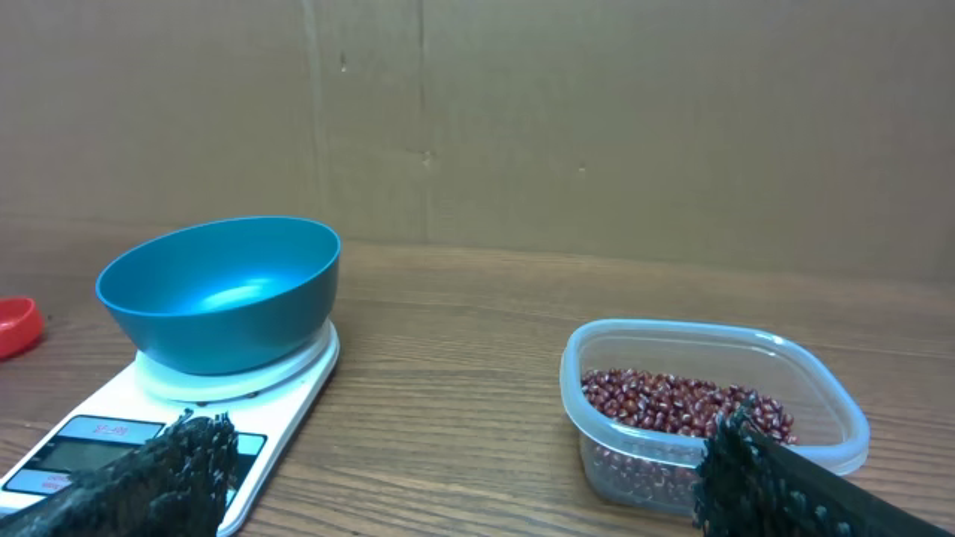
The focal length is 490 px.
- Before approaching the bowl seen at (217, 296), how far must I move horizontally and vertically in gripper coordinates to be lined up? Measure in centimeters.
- Go 22.7 centimeters left and 12.8 centimeters down.
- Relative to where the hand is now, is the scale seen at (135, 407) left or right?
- Easy: left.
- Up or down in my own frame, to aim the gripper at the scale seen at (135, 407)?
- It's down in the gripper's frame.
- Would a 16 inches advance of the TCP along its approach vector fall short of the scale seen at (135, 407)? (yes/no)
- No.
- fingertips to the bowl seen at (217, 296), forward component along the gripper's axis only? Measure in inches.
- 11.8 inches.
